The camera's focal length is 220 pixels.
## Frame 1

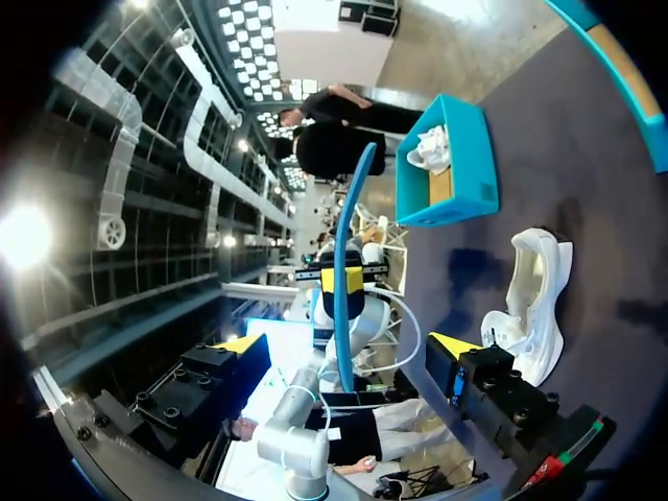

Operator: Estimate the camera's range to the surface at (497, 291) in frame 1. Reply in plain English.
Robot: From the look of it, the surface at (497, 291) in frame 1 is 42.4 centimetres from the camera.
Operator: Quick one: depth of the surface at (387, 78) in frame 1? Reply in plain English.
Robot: The surface at (387, 78) in frame 1 has a depth from the camera of 370.4 centimetres.
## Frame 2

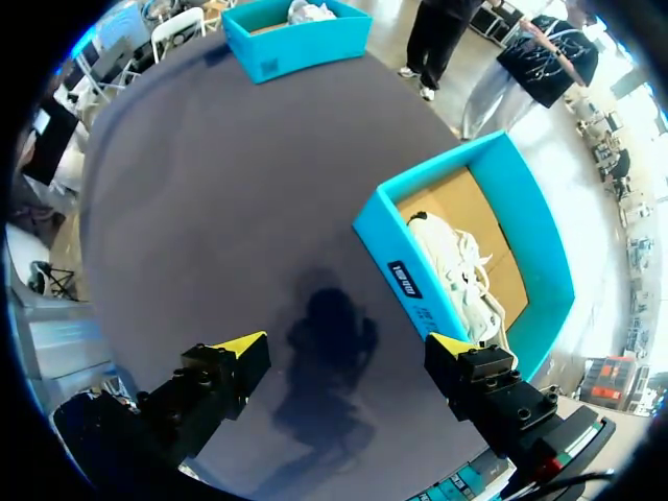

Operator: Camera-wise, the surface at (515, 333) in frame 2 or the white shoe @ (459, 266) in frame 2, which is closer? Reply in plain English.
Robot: Looking at the surface at (515, 333) in frame 2 and the white shoe @ (459, 266) in frame 2, the camera sits closer to the white shoe @ (459, 266) in frame 2.
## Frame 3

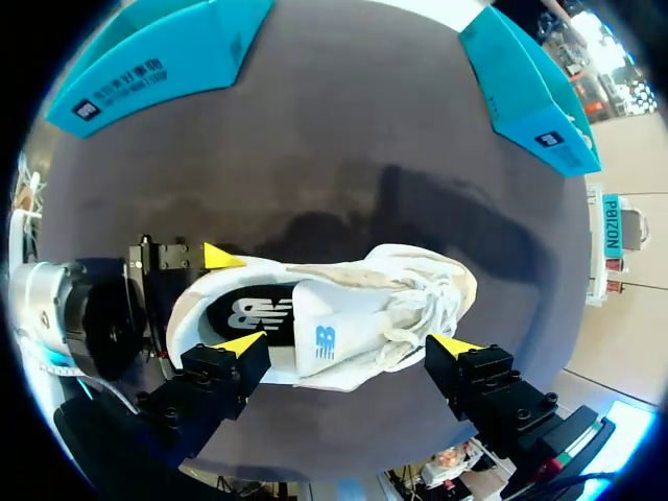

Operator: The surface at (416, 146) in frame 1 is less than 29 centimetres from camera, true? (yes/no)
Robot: No
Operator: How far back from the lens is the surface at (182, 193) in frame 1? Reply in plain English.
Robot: In camera coordinates, the surface at (182, 193) in frame 1 has a depth of 400.4 centimetres.
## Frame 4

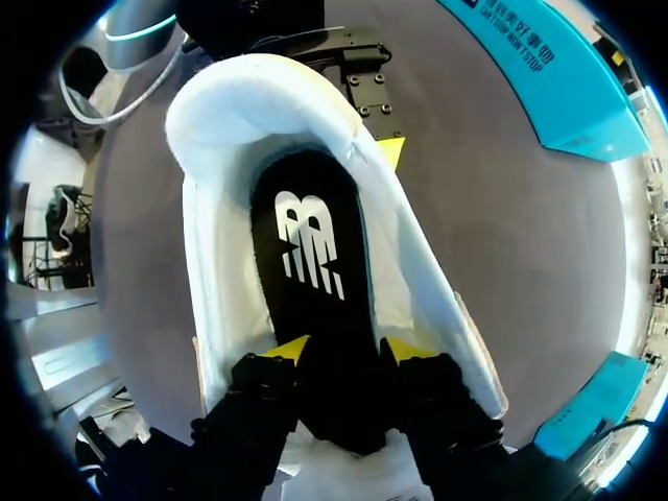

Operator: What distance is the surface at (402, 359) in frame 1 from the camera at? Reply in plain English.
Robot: Looking through the camera, the surface at (402, 359) in frame 1 is about 94.7 centimetres away.
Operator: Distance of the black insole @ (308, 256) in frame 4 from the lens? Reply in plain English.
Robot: The black insole @ (308, 256) in frame 4 has a depth from the camera of 10.8 centimetres.
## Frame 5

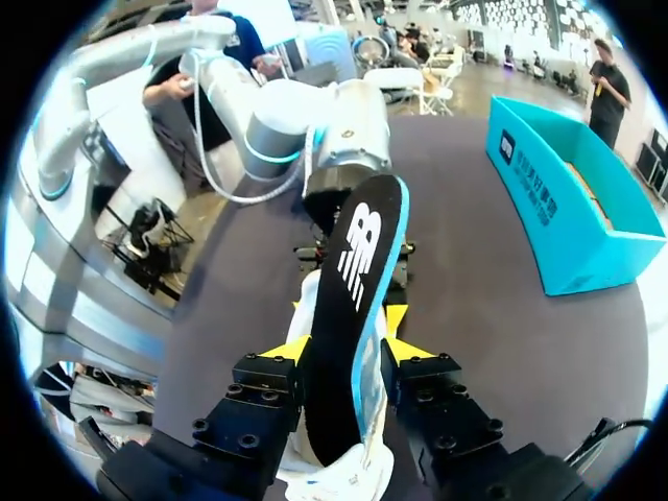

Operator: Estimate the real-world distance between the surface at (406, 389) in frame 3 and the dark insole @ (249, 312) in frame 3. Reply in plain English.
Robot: The distance separating the surface at (406, 389) in frame 3 and the dark insole @ (249, 312) in frame 3 is roughly 23.4 centimetres.
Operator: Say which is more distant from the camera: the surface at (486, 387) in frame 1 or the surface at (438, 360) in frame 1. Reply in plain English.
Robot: Between the surface at (486, 387) in frame 1 and the surface at (438, 360) in frame 1, the more distant from the lens is the surface at (438, 360) in frame 1.
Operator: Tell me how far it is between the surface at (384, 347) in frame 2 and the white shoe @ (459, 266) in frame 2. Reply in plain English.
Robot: From the surface at (384, 347) in frame 2 to the white shoe @ (459, 266) in frame 2 it is 17.3 centimetres.
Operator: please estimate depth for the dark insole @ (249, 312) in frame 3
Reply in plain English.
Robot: The camera is separated from the dark insole @ (249, 312) in frame 3 by 16.5 centimetres.
